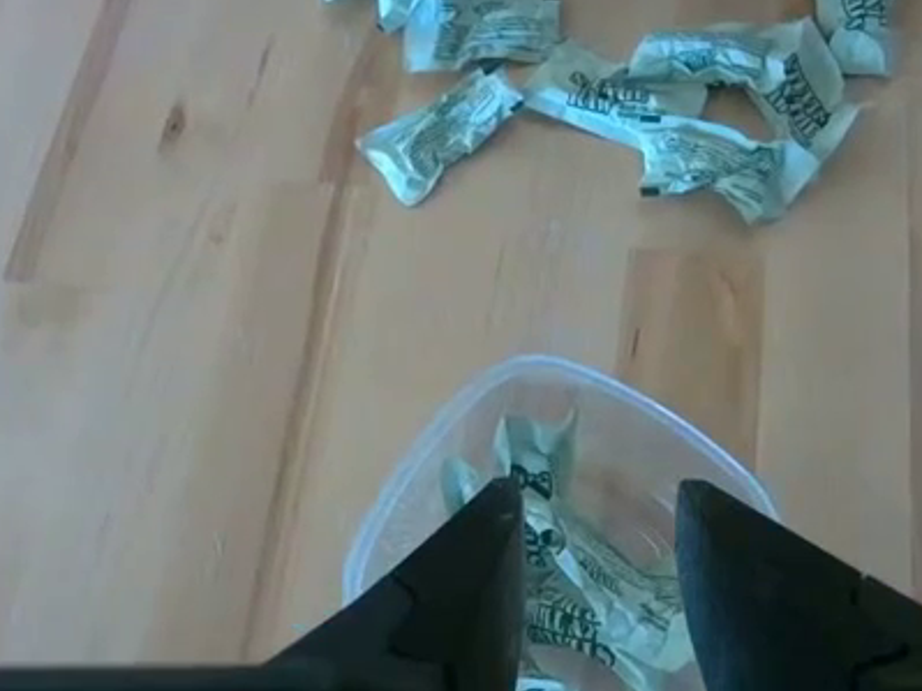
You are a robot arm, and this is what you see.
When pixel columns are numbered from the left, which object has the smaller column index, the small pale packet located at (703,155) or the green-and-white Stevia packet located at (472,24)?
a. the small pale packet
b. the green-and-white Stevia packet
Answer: b. the green-and-white Stevia packet
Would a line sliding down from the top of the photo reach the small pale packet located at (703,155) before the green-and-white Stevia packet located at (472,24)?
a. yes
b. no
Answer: b. no
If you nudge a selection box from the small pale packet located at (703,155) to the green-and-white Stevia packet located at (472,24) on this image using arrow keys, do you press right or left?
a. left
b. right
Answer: a. left
